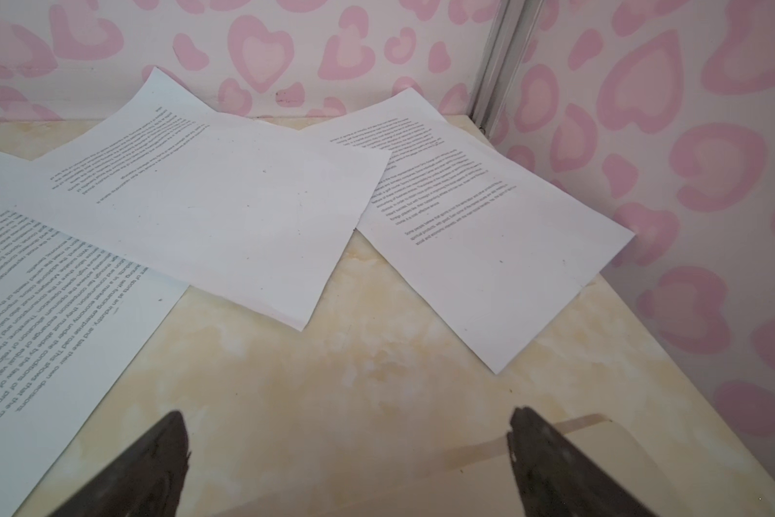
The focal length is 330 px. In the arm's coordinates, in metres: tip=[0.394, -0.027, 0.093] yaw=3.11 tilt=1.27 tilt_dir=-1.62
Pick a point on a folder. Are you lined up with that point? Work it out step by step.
Folder: at (388, 505)
Where the gripper would land if lowered straight down: (335, 495)
Gap right in the picture ≈ 0.025 m
Gap up in the picture ≈ -0.003 m
Picture right, in the arm's axes = (cos(yaw), sin(yaw)) = (cos(3.11), sin(3.11)) = (-1.000, 0.032)
Picture up, in the arm's axes = (-sin(yaw), cos(yaw)) = (-0.032, -1.000)
Move = gap right × picture right + gap up × picture up = 0.025 × (-1.000, 0.032) + (-0.003) × (-0.032, -1.000) = (-0.025, 0.004) m
Target = tip + move = (0.394, -0.027) + (-0.025, 0.004) = (0.369, -0.023) m
Distance to move = √((-0.025)² + 0.004²) = 0.025 m
Lined up (within 0.02 m)? 0.025 ≥ 0.02, so no
